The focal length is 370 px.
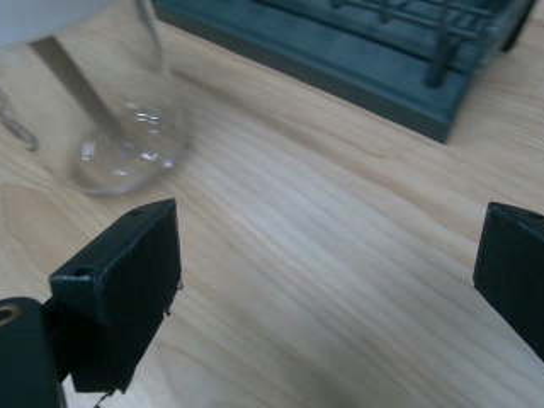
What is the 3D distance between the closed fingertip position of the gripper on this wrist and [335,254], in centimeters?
4.8

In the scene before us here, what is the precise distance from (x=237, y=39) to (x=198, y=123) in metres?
0.07

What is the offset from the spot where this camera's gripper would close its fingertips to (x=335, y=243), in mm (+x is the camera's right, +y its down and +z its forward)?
(13, 11, 47)

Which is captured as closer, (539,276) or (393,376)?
(539,276)

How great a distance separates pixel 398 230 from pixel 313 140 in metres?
0.07

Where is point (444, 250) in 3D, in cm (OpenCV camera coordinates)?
(7.3, 2.0, 15.1)

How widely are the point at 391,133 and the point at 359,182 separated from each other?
38 millimetres

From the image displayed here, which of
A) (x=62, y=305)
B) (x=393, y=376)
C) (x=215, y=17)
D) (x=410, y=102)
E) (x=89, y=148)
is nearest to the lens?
(x=62, y=305)

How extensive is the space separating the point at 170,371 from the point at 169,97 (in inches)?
4.49

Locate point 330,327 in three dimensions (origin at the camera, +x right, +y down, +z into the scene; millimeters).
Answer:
(22, 47, 139)

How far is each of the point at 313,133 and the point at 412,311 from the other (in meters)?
0.10

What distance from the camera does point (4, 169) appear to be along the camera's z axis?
205mm

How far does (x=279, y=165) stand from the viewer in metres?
0.19

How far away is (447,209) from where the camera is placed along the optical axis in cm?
16.2

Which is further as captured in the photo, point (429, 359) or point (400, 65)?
point (400, 65)

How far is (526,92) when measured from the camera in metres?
0.20

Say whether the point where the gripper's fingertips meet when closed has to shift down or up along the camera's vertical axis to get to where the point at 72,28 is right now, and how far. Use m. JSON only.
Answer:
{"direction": "up", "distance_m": 0.059}

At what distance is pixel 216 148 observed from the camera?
19.8 cm

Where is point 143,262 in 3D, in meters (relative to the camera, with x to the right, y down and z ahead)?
(-0.026, 0.012, 0.077)

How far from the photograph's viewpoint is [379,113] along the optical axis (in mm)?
198

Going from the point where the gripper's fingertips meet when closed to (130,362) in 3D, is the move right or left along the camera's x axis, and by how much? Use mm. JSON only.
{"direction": "left", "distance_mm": 42}

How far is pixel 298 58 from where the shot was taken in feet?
0.70

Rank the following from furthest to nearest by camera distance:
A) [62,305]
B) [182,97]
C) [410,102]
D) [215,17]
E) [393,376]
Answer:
[215,17]
[182,97]
[410,102]
[393,376]
[62,305]

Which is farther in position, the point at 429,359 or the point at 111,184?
the point at 111,184

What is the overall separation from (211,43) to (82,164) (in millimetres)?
141

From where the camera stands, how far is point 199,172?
189mm

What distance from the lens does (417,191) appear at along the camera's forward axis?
0.17 metres
